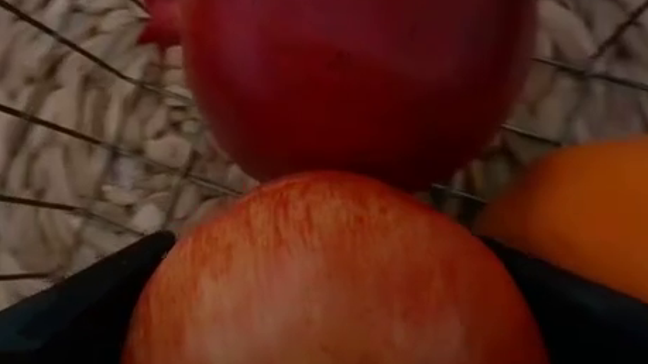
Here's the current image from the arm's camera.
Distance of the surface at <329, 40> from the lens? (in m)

0.084 metres

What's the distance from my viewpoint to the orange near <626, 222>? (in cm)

9.3 centimetres

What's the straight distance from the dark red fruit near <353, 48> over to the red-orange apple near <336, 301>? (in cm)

4.6 centimetres

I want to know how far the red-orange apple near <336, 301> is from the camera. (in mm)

67 millimetres

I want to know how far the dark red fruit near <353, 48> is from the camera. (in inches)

3.3 inches

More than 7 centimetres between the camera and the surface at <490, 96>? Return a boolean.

true

